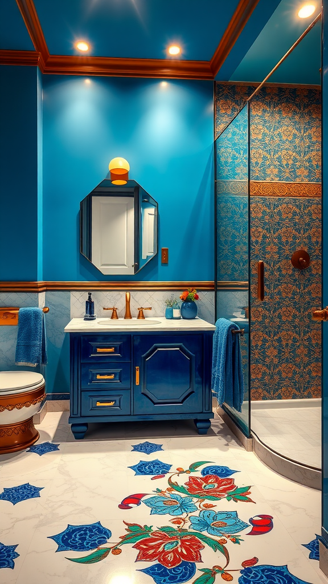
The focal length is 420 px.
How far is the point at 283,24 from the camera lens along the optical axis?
2691mm

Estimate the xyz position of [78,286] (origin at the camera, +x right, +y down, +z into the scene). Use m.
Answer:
(-0.68, -0.04, 3.37)

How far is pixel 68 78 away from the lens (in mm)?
3316

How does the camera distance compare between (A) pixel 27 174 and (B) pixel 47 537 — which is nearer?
(B) pixel 47 537

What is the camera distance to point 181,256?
11.4 ft

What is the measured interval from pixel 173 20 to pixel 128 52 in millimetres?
525

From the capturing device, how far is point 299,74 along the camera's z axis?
3.15 meters

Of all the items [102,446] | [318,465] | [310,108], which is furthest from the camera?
[310,108]

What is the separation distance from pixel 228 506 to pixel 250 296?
119cm

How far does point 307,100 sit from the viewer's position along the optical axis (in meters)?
3.25

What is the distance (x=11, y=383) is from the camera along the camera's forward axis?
264cm

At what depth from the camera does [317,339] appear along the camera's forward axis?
10.8 feet

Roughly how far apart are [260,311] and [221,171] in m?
1.14

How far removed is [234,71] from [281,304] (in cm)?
185

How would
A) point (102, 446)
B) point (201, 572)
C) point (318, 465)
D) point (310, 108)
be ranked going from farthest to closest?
point (310, 108) → point (102, 446) → point (318, 465) → point (201, 572)

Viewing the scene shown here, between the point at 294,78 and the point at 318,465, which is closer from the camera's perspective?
the point at 318,465

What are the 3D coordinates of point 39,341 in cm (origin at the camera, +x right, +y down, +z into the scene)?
(-89, 35, 300)

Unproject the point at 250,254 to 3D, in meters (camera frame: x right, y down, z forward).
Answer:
(0.53, -0.23, 2.62)

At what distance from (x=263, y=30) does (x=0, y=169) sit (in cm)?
206

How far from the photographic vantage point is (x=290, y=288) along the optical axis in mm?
3287

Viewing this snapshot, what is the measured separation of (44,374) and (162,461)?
4.07ft

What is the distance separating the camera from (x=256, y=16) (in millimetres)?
2576

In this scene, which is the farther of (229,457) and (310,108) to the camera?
(310,108)
